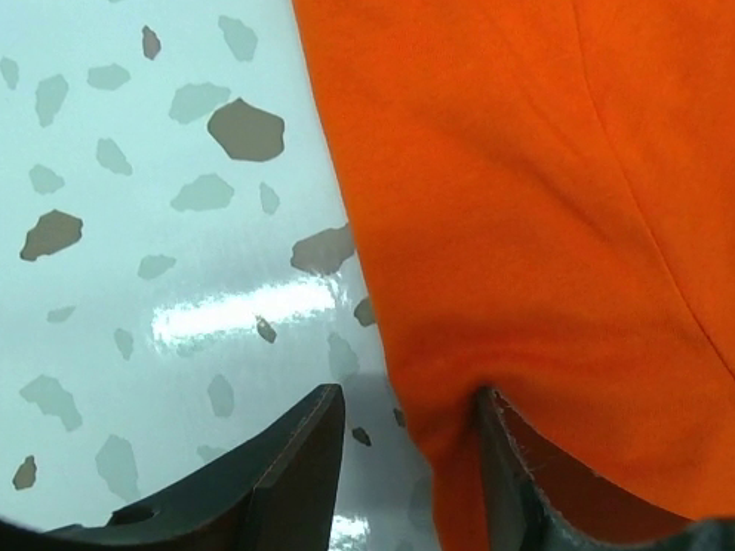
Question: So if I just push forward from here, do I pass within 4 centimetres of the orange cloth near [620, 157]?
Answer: No

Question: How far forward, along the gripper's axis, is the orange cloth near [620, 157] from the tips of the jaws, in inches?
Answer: 1.9 inches along the approach axis.

